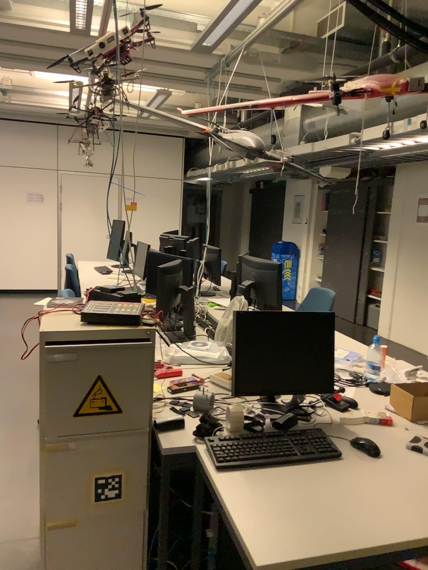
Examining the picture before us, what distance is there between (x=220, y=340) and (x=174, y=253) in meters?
1.31

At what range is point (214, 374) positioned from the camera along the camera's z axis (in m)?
2.35

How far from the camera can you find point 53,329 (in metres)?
1.71

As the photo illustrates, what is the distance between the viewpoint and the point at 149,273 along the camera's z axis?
3.13m

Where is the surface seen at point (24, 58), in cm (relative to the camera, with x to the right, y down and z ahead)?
(-163, -191, 408)

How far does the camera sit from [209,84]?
4152 mm

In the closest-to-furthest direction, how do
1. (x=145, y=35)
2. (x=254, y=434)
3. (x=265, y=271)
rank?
(x=254, y=434)
(x=145, y=35)
(x=265, y=271)

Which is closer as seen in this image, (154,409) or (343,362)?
(154,409)

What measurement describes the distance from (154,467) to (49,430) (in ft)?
1.55

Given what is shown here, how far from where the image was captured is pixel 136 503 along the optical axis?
1837 millimetres

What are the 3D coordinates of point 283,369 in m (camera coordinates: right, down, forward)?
(0.29, 0.37, 1.94)

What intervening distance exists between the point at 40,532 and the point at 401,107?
329 centimetres

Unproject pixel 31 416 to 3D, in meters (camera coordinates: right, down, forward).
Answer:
(-1.34, 1.01, 3.48)

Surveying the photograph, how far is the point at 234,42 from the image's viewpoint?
3.64m

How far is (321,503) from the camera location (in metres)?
1.37

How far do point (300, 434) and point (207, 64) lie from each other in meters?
3.35

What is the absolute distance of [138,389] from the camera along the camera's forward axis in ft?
5.79

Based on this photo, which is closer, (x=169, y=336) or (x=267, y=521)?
(x=267, y=521)

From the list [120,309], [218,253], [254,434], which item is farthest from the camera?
[218,253]

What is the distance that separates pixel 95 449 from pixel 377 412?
1172mm

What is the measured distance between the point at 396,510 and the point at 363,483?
14 cm

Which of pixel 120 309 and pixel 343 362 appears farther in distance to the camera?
pixel 343 362

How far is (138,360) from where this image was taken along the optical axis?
1738 mm
